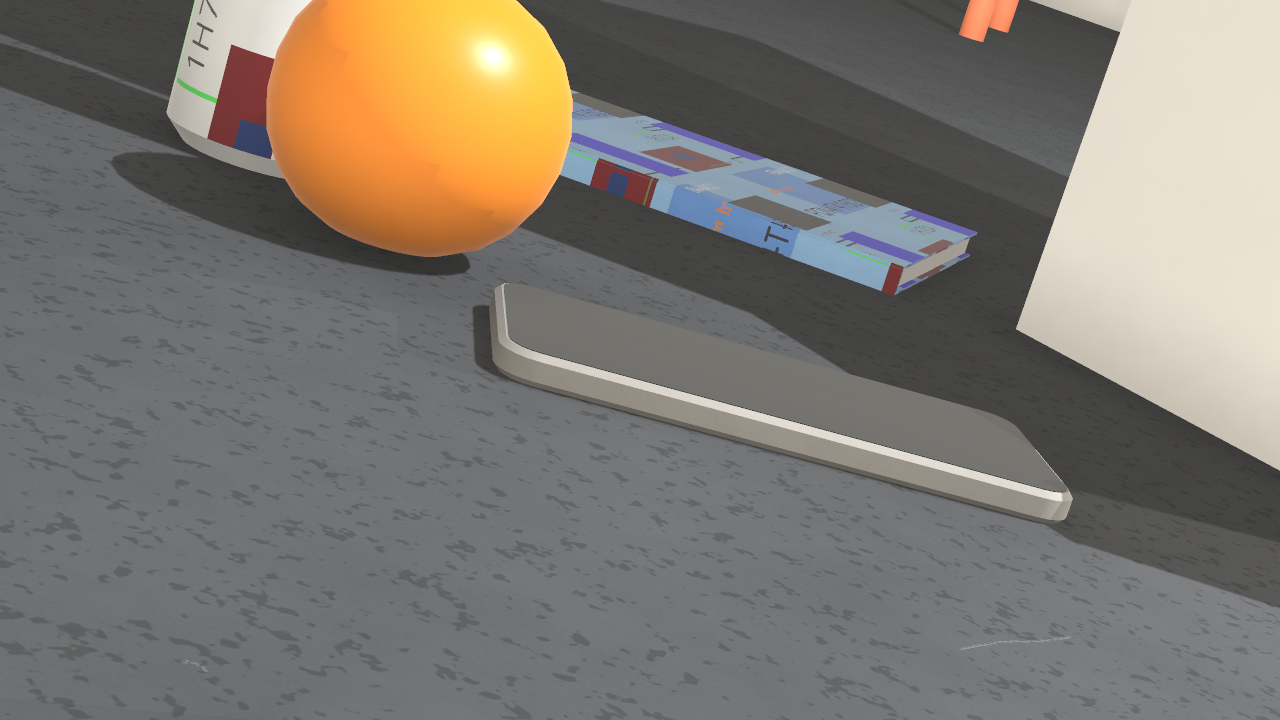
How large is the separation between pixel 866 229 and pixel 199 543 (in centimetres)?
50.0

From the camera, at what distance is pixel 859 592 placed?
448mm

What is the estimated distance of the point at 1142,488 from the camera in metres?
0.611

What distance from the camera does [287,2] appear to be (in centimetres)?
64.3

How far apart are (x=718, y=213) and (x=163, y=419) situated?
1.305 feet

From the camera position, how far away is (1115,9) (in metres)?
4.085

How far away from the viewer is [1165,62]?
2.450 ft

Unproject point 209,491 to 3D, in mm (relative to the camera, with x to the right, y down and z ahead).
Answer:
(-75, 23, 393)

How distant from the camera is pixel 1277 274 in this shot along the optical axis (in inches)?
27.53

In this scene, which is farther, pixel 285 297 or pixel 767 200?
pixel 767 200

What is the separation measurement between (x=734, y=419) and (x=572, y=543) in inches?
4.39

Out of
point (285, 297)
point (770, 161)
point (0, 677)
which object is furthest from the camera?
point (770, 161)

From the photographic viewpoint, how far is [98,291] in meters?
0.492

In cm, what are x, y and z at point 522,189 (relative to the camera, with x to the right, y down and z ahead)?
(-3.1, -4.5, 59.3)

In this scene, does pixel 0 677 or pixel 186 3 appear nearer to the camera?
pixel 0 677

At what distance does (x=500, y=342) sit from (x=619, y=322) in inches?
2.25

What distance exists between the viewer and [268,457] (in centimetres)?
41.9
